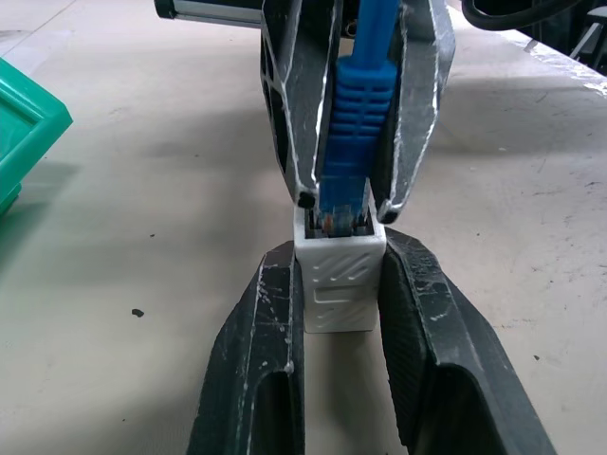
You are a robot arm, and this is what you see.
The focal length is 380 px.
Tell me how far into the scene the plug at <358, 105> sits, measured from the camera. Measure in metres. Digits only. 0.068
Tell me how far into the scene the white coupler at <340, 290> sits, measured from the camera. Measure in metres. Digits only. 0.089
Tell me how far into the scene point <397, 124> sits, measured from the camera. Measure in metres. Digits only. 0.068
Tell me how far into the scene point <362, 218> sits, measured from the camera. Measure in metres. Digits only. 0.085
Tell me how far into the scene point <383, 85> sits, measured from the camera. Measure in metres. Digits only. 0.066
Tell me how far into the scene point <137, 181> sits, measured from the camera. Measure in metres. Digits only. 0.151
